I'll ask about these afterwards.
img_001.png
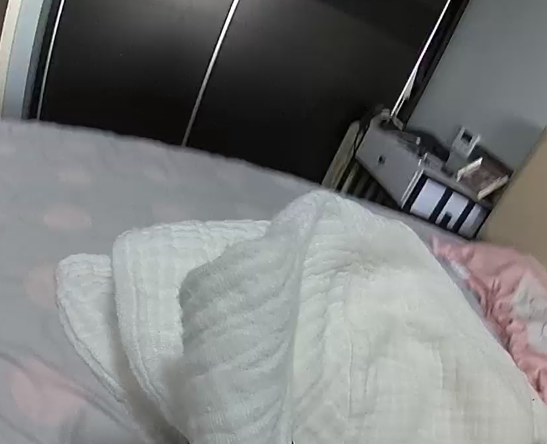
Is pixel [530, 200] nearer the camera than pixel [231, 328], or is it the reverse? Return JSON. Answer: {"estimate": "pixel [231, 328]"}
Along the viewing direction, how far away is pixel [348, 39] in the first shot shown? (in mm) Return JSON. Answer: {"estimate_mm": 1738}
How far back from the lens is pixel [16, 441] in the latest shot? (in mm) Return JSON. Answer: {"estimate_mm": 246}
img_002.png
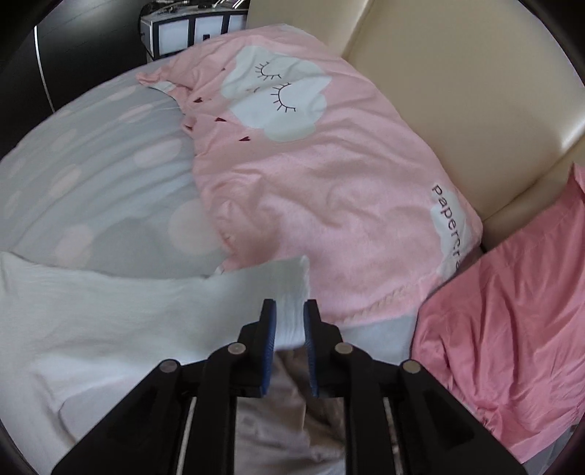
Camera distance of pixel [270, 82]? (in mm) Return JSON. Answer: {"estimate_mm": 290}
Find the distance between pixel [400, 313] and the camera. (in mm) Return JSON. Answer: {"estimate_mm": 253}
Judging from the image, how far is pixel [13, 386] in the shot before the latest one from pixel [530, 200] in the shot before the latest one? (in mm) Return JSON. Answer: {"estimate_mm": 1436}
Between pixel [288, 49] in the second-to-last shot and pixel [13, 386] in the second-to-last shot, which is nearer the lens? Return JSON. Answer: {"estimate": "pixel [13, 386] in the second-to-last shot"}
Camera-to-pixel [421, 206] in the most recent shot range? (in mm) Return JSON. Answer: {"estimate_mm": 273}
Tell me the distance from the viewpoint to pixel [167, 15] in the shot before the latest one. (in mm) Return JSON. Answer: {"estimate_mm": 1533}
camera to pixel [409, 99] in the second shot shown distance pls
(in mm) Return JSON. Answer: {"estimate_mm": 328}
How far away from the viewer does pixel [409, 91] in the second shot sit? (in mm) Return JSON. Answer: {"estimate_mm": 314}
